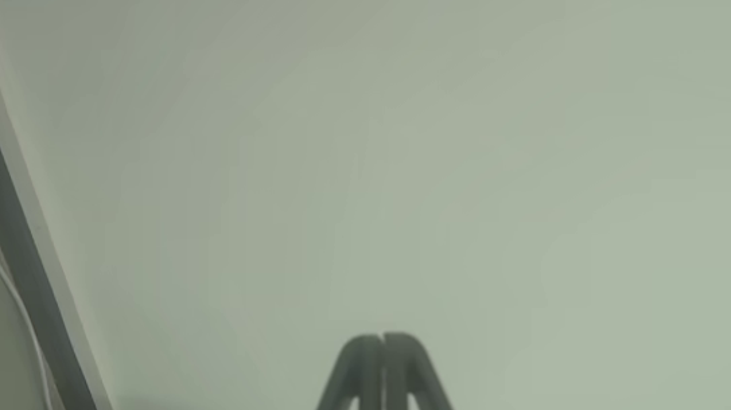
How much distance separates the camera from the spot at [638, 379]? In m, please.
0.799
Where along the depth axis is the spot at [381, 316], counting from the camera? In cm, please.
80.2
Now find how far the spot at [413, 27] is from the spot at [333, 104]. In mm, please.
113
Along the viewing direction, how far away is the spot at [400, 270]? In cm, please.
77.8
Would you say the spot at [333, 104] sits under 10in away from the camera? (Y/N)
N
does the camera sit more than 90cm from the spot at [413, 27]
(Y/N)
N
